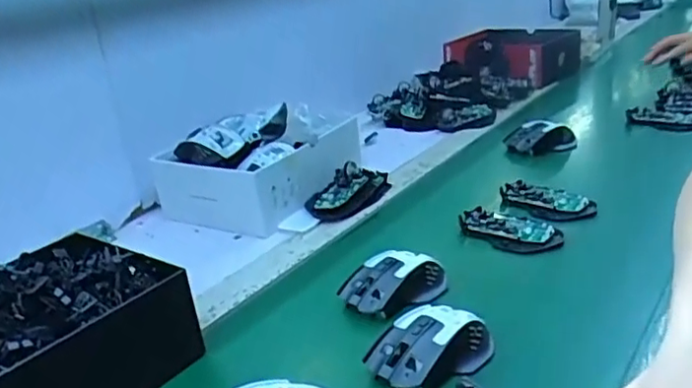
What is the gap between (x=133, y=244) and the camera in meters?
0.80

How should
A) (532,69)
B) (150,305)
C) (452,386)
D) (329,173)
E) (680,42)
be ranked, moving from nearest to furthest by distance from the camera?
(452,386) < (150,305) < (329,173) < (680,42) < (532,69)

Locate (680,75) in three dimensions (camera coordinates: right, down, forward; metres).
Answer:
(0.601, -0.213, 1.100)

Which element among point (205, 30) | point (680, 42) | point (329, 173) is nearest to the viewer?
point (329, 173)

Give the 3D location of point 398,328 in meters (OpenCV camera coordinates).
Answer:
(0.043, 0.110, 0.503)

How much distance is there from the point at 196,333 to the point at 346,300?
0.14 m

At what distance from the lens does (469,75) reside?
120.6 cm

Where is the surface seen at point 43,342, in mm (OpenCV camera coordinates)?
(-220, 108, 447)

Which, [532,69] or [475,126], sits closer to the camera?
[475,126]

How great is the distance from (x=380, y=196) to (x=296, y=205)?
115 millimetres

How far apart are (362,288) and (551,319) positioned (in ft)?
0.73

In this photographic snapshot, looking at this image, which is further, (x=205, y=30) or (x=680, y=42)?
(x=205, y=30)

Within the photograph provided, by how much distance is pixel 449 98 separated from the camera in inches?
44.15

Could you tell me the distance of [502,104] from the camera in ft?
3.76

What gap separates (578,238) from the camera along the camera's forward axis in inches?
26.03

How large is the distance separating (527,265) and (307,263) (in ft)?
0.78

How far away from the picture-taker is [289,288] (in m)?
0.64

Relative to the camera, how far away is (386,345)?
493 millimetres

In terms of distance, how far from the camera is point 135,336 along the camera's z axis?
50.4cm

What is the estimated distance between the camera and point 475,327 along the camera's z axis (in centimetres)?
50.0

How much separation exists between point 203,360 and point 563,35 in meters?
1.00

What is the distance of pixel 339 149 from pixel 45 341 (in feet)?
1.65

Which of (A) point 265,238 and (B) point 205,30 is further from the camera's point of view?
(B) point 205,30
